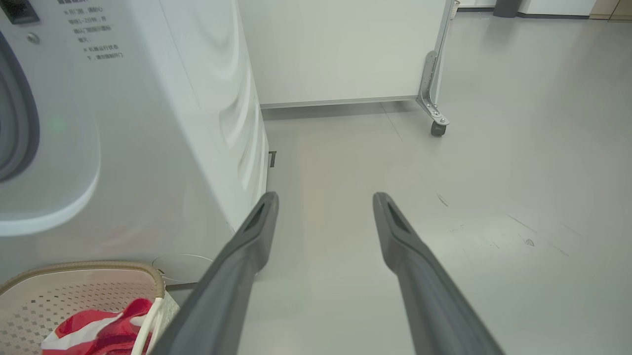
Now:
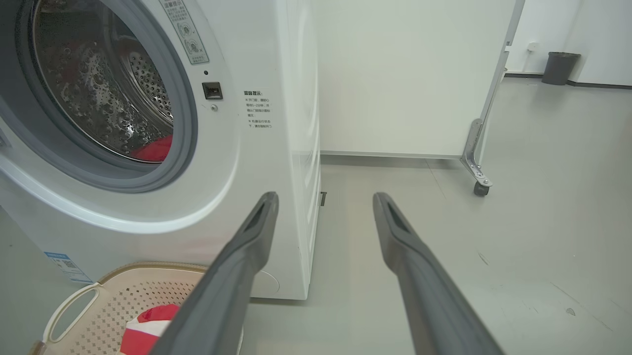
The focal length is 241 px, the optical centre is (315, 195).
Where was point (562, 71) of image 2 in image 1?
[512, 3]
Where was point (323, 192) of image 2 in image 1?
[271, 152]
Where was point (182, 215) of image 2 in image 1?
[62, 204]
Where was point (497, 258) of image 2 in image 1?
[456, 199]
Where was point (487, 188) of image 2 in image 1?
[443, 127]
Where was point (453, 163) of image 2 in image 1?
[409, 105]
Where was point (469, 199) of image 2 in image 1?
[426, 141]
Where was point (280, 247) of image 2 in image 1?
[204, 225]
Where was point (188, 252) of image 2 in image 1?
[90, 248]
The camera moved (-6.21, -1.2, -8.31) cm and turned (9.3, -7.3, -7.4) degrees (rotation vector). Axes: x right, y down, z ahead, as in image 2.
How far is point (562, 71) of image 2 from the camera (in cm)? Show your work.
Same point in image 1: (512, 3)
Lens distortion: too large to triangulate
Depth by eye ≈ 263.5 cm
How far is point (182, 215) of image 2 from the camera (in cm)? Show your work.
Same point in image 1: (62, 204)
Lens distortion: too large to triangulate
Depth by eye ≈ 43.2 cm
